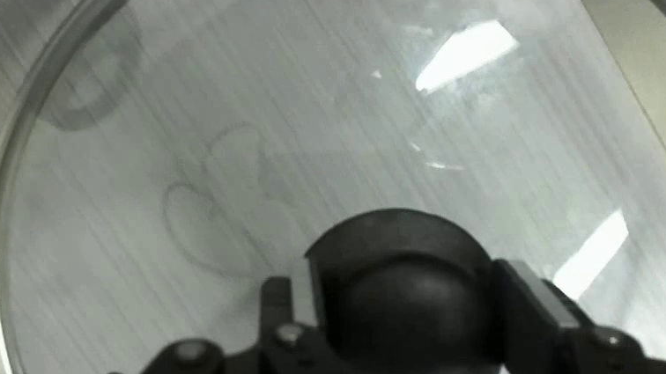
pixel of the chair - not in this picture
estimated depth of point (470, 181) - 23.7 cm
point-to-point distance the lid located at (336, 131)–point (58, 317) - 12.3 cm
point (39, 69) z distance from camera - 19.7 cm
